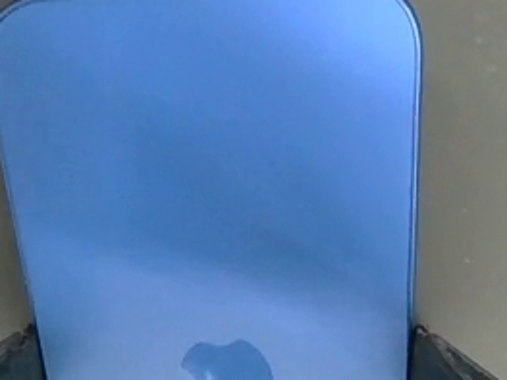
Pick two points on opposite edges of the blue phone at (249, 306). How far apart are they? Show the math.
Real span ≈ 6.9 cm
Opposite edges: (35, 316), (411, 300)
Apparent span = √((411 - 35)² + (316 - 300)²) = 376 px
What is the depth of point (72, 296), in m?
0.139
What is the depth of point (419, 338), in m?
0.141
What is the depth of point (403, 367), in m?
0.145
